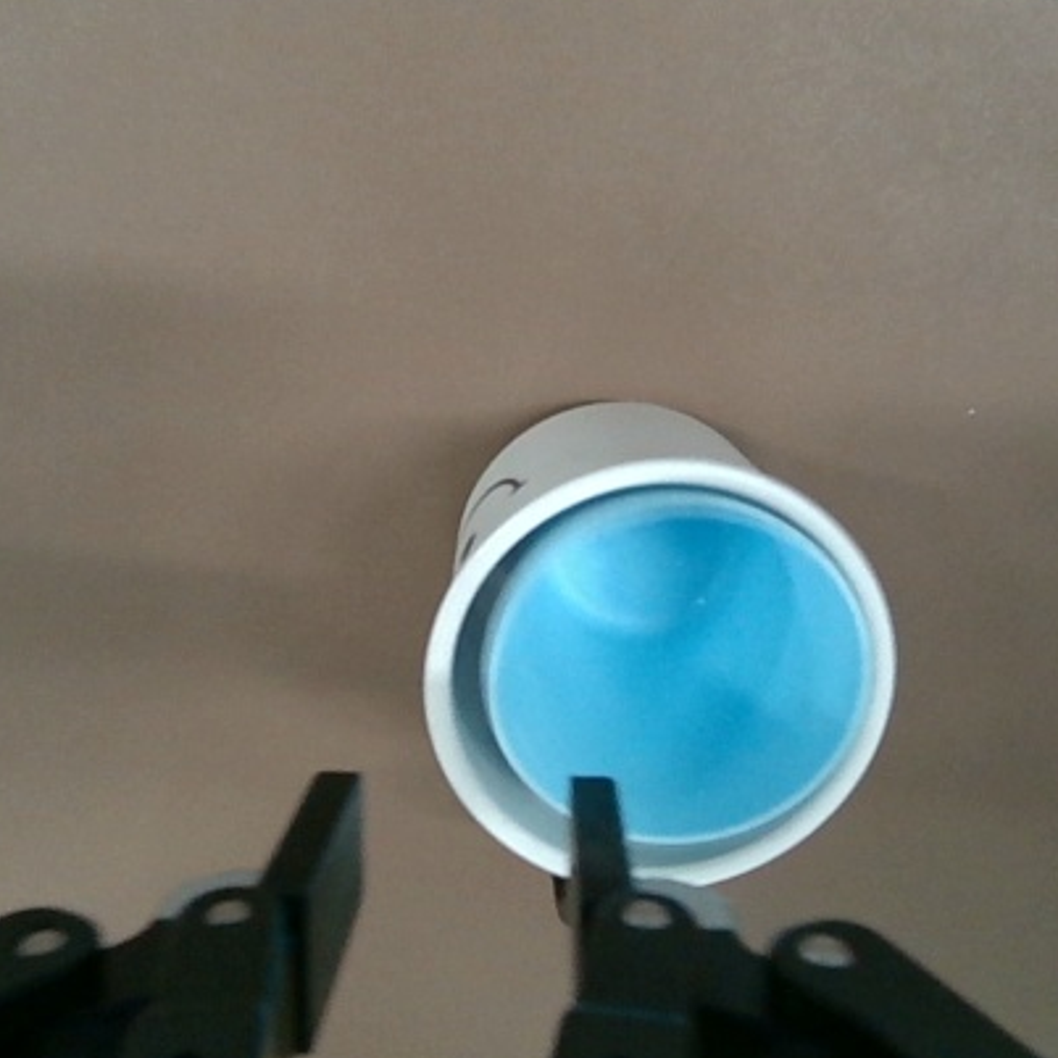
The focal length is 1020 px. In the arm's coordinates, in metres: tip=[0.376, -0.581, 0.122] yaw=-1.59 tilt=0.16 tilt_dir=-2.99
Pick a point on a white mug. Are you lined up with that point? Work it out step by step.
White mug: at (496, 767)
Going straight down, the gripper lands at: (467, 761)
Error right in the picture ≈ 0.005 m
Error up in the picture ≈ -0.005 m
Picture right, in the arm's axes = (cos(yaw), sin(yaw)) = (cos(-1.59), sin(-1.59)) = (-0.019, -1.000)
Picture up, in the arm's axes = (-sin(yaw), cos(yaw)) = (1.000, -0.019)
Move = error right * picture right + error up * picture up = 0.005 * (-0.019, -1.000) + (-0.005) * (1.000, -0.019) = (-0.005, -0.005) m
Goal = tip + move = (0.376, -0.581) + (-0.005, -0.005) = (0.371, -0.586) m
Length of the move = sqrt((-0.005)^2 + (-0.005)^2) = 0.007 m
Lined up (within 0.02 m)? 0.007 < 0.02, so yes
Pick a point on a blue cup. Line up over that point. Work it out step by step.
Blue cup: at (677, 677)
Going straight down, the gripper lands at: (467, 761)
Error right in the picture ≈ 0.050 m
Error up in the picture ≈ -0.013 m (as if seen from straight overhead; perspective puts the point's pixel above the landing spot)
Picture right, in the arm's axes = (cos(yaw), sin(yaw)) = (cos(-1.59), sin(-1.59)) = (-0.019, -1.000)
Picture up, in the arm's axes = (-sin(yaw), cos(yaw)) = (1.000, -0.019)
Move = error right * picture right + error up * picture up = 0.050 * (-0.019, -1.000) + (-0.013) * (1.000, -0.019) = (-0.014, -0.050) m
Goal = tip + move = (0.376, -0.581) + (-0.014, -0.050) = (0.362, -0.631) m
Length of the move = sqrt((-0.014)^2 + (-0.050)^2) = 0.052 m
Lined up to begin with (within 0.02 m)? 0.052 >= 0.02, so no
